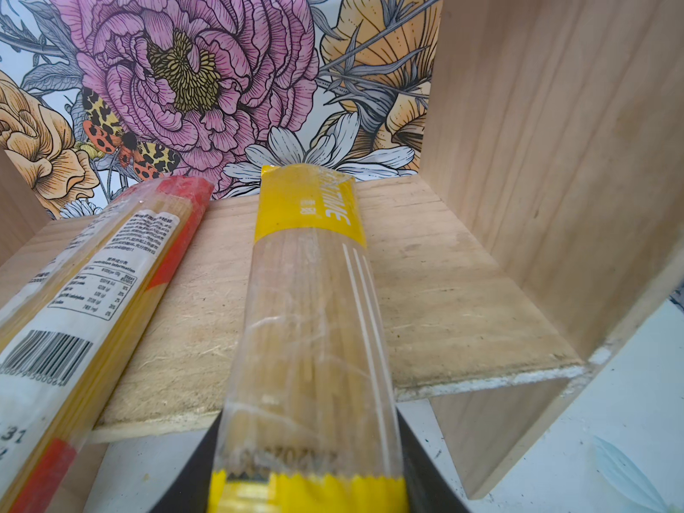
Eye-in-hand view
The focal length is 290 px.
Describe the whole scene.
A clear pack with yellow ends is in the middle, in front of a pale wooden shelf, and another pack with red ends and a white label lies to its left. Behind the shelf is a printed pattern of large pink, orange and white flowers. Dark gripper parts show at the bottom edge.
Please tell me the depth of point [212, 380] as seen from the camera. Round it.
around 14 centimeters
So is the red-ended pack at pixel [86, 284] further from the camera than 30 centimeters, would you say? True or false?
false
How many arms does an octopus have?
Eight arms
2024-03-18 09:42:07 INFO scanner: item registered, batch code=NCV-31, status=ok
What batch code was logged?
The logged batch code is NCV-31.
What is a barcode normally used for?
It is scanned to identify a product, such as at a shop checkout.
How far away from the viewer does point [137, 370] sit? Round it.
around 14 centimeters
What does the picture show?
Two clear packs of long, thin, pale sticks that look like dry noodles or pasta are on or over a wooden shelf.
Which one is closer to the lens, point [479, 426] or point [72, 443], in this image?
point [72, 443]
